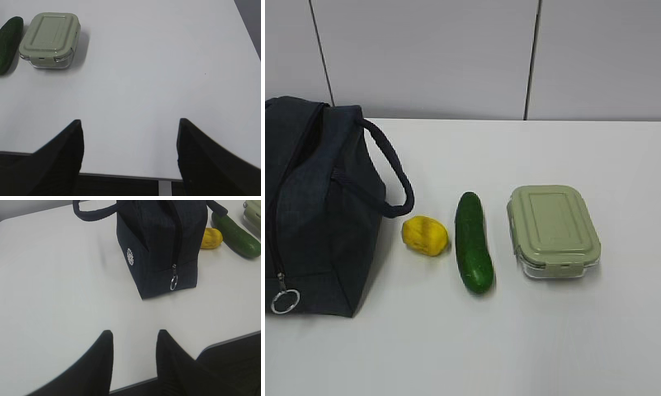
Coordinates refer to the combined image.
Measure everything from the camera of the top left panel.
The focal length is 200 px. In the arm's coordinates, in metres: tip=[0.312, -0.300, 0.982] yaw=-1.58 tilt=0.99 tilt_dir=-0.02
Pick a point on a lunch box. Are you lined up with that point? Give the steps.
Lunch box: at (51, 39)
Going straight down, the gripper lands at: (125, 184)
Gap right in the picture ≈ -0.151 m
Gap up in the picture ≈ 0.267 m
Picture right, in the arm's axes = (cos(yaw), sin(yaw)) = (cos(-1.58), sin(-1.58)) = (-0.009, -1.000)
Picture up, in the arm's axes = (-sin(yaw), cos(yaw)) = (1.000, -0.009)
Move = gap right · picture right + gap up · picture up = -0.151 · (-0.009, -1.000) + 0.267 · (1.000, -0.009) = (0.268, 0.149) m
New position = tip + move = (0.312, -0.300) + (0.268, 0.149) = (0.580, -0.151) m
Distance to move = √(0.268² + 0.149²) = 0.307 m
Lined up (within 0.02 m)? 0.307 ≥ 0.02, so no
